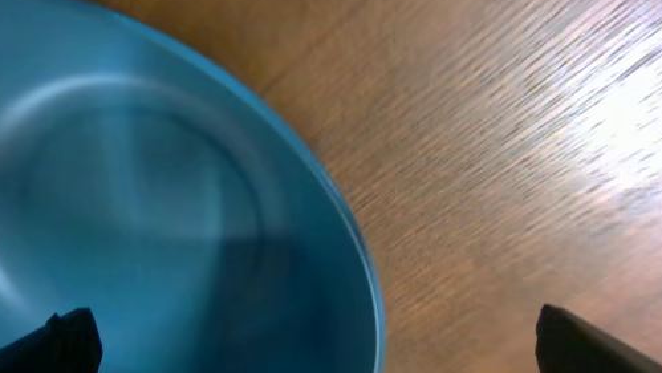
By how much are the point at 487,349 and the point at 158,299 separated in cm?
14.4

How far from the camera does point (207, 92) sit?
140mm

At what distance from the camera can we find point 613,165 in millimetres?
161

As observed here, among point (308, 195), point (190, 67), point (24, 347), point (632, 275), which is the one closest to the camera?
point (24, 347)

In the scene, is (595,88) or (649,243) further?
(649,243)

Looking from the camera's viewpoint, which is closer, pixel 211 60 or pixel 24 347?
pixel 24 347

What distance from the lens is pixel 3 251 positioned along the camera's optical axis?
0.549ft

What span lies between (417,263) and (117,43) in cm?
13.5

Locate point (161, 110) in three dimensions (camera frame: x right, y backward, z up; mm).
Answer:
(-59, -146, 26)

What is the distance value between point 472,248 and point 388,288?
3.7cm

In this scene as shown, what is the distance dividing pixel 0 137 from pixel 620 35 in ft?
0.711

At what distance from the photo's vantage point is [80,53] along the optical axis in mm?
134

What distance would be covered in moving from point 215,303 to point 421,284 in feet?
0.280

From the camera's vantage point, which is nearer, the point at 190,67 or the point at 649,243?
the point at 190,67

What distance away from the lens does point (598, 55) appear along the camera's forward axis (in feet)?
0.478

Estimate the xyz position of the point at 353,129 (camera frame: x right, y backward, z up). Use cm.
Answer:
(0.8, -15.3, 2.0)

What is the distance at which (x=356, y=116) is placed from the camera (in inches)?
5.93

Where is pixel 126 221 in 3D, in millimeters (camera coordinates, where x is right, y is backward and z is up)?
(-79, -163, -13)

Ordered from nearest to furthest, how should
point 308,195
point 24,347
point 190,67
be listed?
1. point 24,347
2. point 190,67
3. point 308,195

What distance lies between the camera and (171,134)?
15.0 centimetres

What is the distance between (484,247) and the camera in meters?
0.173

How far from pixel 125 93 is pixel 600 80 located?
16.2 cm

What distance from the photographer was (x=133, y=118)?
0.148m
